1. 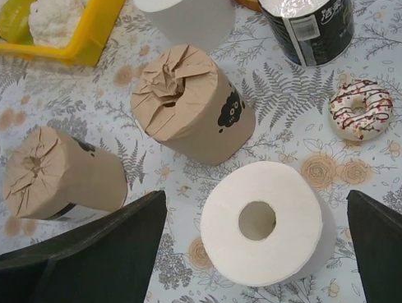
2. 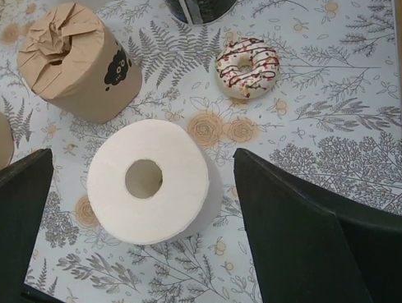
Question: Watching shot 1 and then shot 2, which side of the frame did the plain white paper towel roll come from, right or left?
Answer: Right

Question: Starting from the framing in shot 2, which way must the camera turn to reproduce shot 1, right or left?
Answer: Left

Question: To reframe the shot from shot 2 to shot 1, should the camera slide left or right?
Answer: Left

